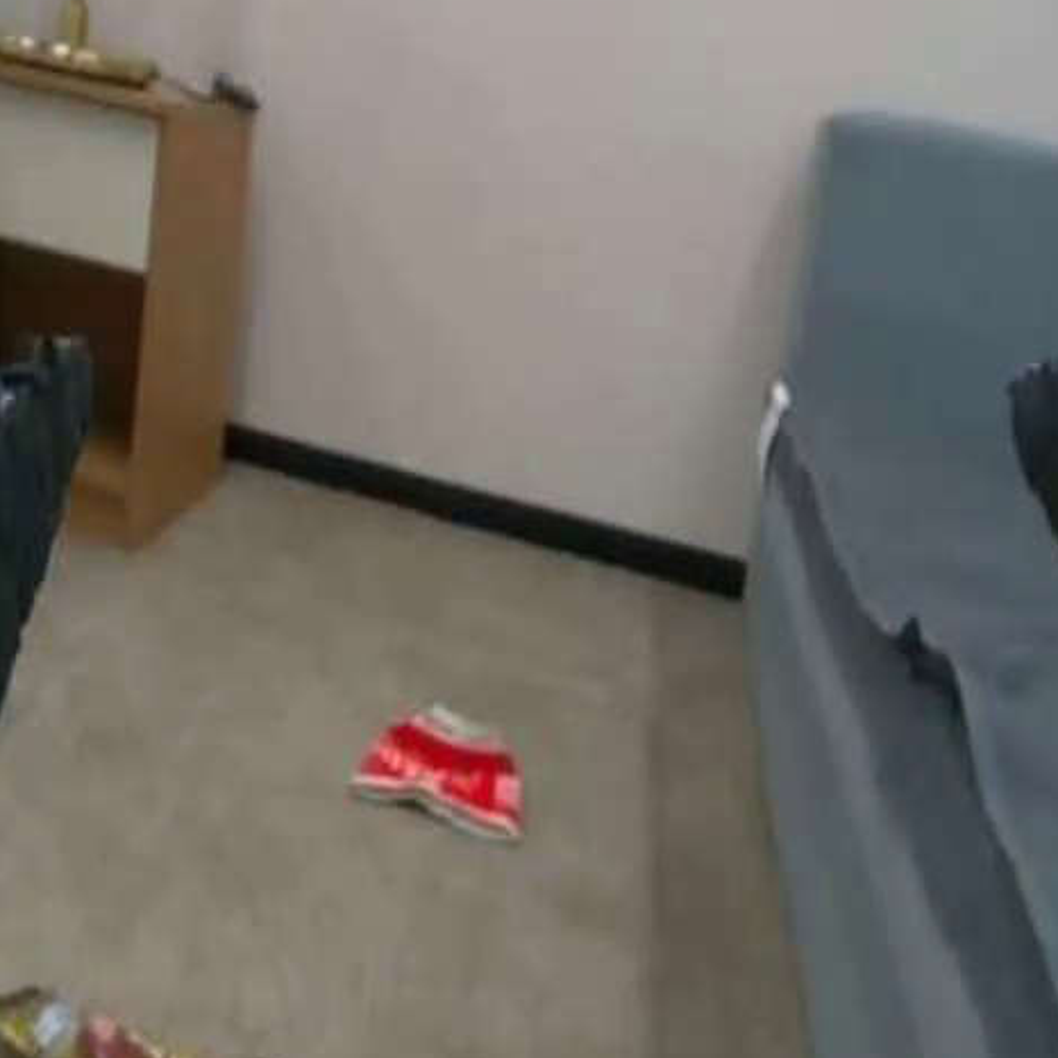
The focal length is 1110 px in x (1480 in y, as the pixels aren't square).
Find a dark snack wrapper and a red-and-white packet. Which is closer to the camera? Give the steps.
Dark snack wrapper: pixel (112, 1047), depth ≈ 75.0 cm
Red-and-white packet: pixel (443, 770), depth ≈ 112.9 cm
Comparison: 75.0 < 112.9
Answer: dark snack wrapper
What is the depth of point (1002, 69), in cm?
158.0
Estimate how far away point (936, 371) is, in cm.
147.7
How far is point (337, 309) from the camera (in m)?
1.774
